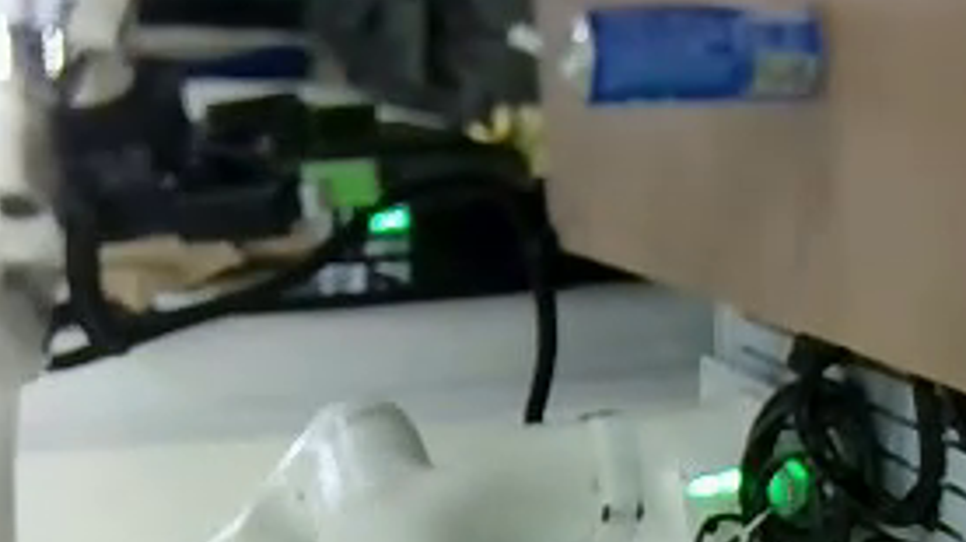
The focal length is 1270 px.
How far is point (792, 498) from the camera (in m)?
0.909
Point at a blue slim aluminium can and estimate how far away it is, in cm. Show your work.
Location: (677, 50)
Endpoints: (694, 5), (694, 103)
Apparent span = 103 - 5 = 98 px
Real span ≈ 5.0 cm
Distance = focal length × real span / apparent span = 1270 × 5.0 / 98 = 64.8 cm
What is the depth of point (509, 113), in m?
1.622
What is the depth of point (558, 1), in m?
1.091
